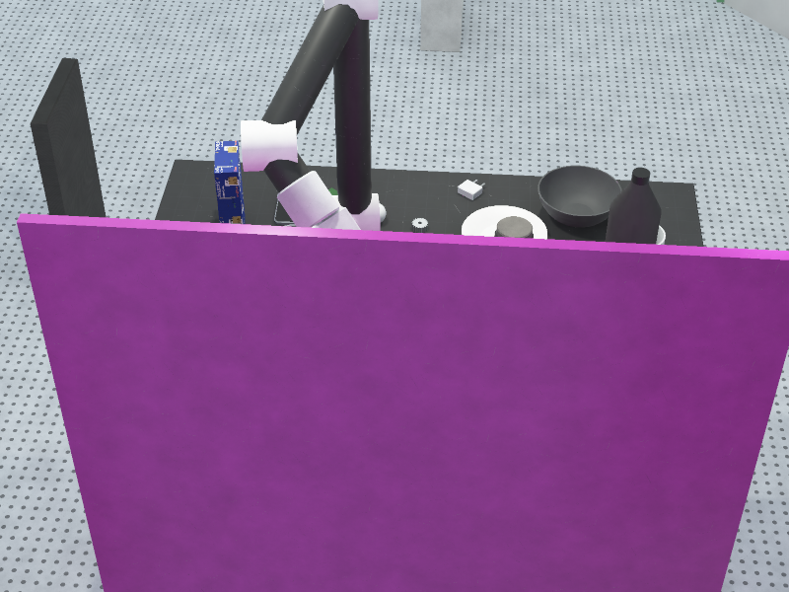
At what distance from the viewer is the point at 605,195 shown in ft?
8.724

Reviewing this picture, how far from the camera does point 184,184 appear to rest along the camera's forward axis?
8.944 ft

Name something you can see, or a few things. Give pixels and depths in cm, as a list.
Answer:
- bowl (578, 194): 268.3 cm
- plug (470, 189): 268.5 cm

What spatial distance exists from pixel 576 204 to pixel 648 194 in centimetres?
42.8

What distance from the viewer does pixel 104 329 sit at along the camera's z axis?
1.990 m

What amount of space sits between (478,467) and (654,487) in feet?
0.933

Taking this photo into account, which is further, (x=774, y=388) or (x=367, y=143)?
(x=367, y=143)

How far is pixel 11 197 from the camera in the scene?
423.1 centimetres

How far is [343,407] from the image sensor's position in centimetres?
206.6

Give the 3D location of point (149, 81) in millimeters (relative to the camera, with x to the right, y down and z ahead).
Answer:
(-875, -766, 4743)

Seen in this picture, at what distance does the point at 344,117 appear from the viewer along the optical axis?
220.3cm

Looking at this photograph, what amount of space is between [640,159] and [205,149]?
56.91 inches

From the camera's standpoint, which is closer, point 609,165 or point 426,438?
point 426,438

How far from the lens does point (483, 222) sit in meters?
2.620

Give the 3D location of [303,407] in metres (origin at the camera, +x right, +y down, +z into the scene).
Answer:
(-0.142, 0.175, 2.072)

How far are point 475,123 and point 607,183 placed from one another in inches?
76.13

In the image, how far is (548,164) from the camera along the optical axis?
437.6cm

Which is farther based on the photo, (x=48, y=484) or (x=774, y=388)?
(x=48, y=484)
